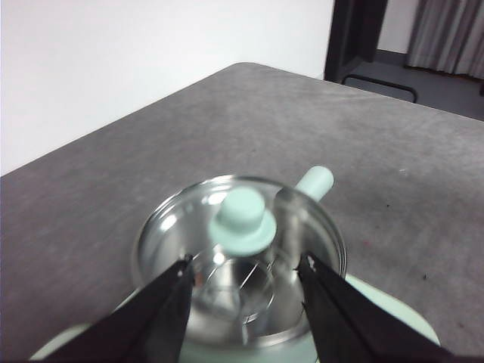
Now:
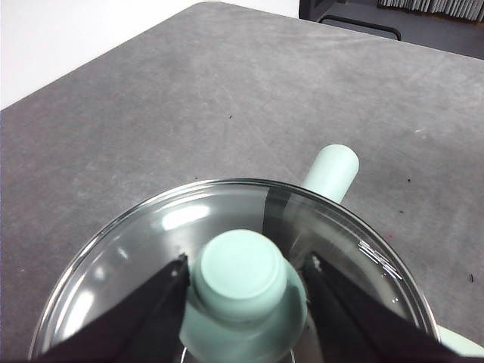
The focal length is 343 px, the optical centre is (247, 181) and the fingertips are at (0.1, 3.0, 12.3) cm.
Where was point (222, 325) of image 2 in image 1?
[233, 231]
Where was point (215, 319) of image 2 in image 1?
[229, 226]
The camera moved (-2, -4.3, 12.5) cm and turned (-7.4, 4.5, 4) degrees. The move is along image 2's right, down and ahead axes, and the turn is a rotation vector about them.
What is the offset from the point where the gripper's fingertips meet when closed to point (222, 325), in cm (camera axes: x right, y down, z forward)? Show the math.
Same point in image 1: (233, 231)
Lens distortion: small
Corrected for the turn = (233, 231) rotated by (7.4, -4.5, -4) degrees = (208, 188)
Shift in y = 188 − 325 = -137 px
Pixels from centre = 188 − 181 = 7 px
Depth = (focal length × move down − pixels from centre × move ahead) ÷ shift = (343 × (-4.3) − 7 × 12.5) ÷ (-137) = (-1474.9 − 87.5) ÷ (-137) = -1562.4 ÷ (-137) = 11.4 cm
Right of the camera = (x − centre x) × depth ÷ focal length = (222 − 247) × 11.4 ÷ 343 = -0.8 cm
Down from the camera = (y − centre y) × depth ÷ focal length = (325 − 181) × 11.4 ÷ 343 = 4.8 cm
From the fingertips = (right, down, depth) − fingertips = (-0.8, 4.8, 11.4) − (0.1, 3.0, 12.3) = (-0.9, 1.8, -0.9) cm
Between the fingers? maybe
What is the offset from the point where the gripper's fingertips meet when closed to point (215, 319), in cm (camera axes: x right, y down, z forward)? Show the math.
Same point in image 1: (229, 226)
Lens distortion: small
Corrected for the turn = (229, 226) rotated by (7.4, -4.5, -4) degrees = (204, 184)
Shift in y = 184 − 319 = -135 px
Pixels from centre = 184 − 181 = 3 px
Depth = (focal length × move down − pixels from centre × move ahead) ÷ shift = (343 × (-4.3) − 3 × 12.5) ÷ (-135) = (-1474.9 − 37.5) ÷ (-135) = -1512.4 ÷ (-135) = 11.2 cm
Right of the camera = (x − centre x) × depth ÷ focal length = (215 − 247) × 11.2 ÷ 343 = -1.0 cm
Down from the camera = (y − centre y) × depth ÷ focal length = (319 − 181) × 11.2 ÷ 343 = 4.5 cm
From the fingertips = (right, down, depth) − fingertips = (-1.0, 4.5, 11.2) − (0.1, 3.0, 12.3) = (-1.1, 1.5, -1.1) cm
Between the fingers? maybe
